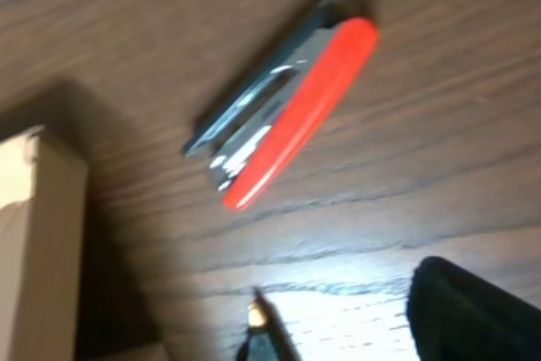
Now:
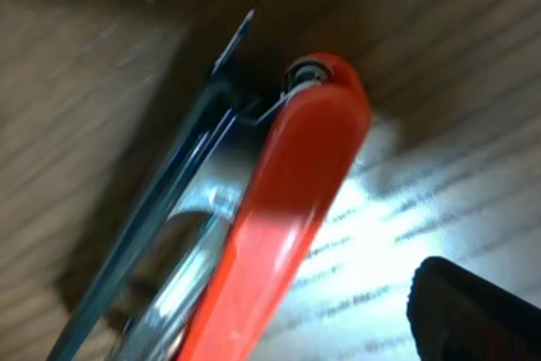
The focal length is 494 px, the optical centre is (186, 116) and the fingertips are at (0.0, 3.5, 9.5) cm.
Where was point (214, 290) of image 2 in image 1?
[282, 114]
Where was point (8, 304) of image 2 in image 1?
[161, 129]
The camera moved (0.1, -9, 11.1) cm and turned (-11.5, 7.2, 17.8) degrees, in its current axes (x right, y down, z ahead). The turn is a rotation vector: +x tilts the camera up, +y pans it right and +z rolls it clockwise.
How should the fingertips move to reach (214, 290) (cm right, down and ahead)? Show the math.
In image 1: (282, 114)
Lens distortion: small
With the camera's turn undone = (282, 114) rotated by (11.5, -7.2, -17.8) degrees = (201, -5)
Parallax in y = -5 - 290 = -295 px
Pixels from centre = -5 - 116 = -121 px
Depth = (focal length * move down - pixels from centre * move ahead) / parallax = (494 * (-9) - (-121) * 11.1) / (-295) = (-4446 - (-1343.1)) / (-295) = -3102.9 / (-295) = 10.5 cm
Right of the camera = (x - centre x) * depth / focal length = (214 - 186) * 10.5 / 494 = 0.6 cm
Down from the camera = (y - centre y) * depth / focal length = (290 - 116) * 10.5 / 494 = 3.7 cm
Offset = (right, down, depth) - fingertips = (0.6, 3.7, 10.5) - (0.0, 3.5, 9.5) = (0.6, 0.2, 1.0) cm
Between the fingers? maybe
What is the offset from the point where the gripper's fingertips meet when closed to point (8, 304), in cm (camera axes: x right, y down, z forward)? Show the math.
In image 1: (161, 129)
Lens distortion: small
With the camera's turn undone = (161, 129) rotated by (11.5, -7.2, -17.8) degrees = (88, 47)
Parallax in y = 47 - 304 = -257 px
Pixels from centre = 47 - 116 = -69 px
Depth = (focal length * move down - pixels from centre * move ahead) / parallax = (494 * (-9) - (-69) * 11.1) / (-257) = (-4446 - (-765.9)) / (-257) = -3680.1 / (-257) = 14.3 cm
Right of the camera = (x - centre x) * depth / focal length = (8 - 186) * 14.3 / 494 = -5.2 cm
Down from the camera = (y - centre y) * depth / focal length = (304 - 116) * 14.3 / 494 = 5.4 cm
Offset = (right, down, depth) - fingertips = (-5.2, 5.4, 14.3) - (0.0, 3.5, 9.5) = (-5.2, 1.9, 4.8) cm
Between the fingers? no
